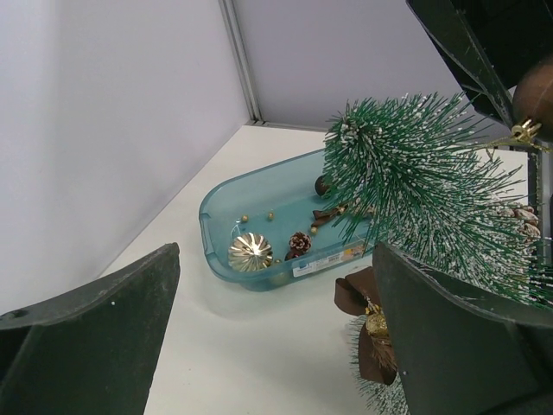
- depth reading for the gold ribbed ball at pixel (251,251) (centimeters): 56
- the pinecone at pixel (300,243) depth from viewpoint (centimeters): 59
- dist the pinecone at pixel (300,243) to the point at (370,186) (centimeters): 45
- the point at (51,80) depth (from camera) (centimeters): 53
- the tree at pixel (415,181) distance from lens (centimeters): 14
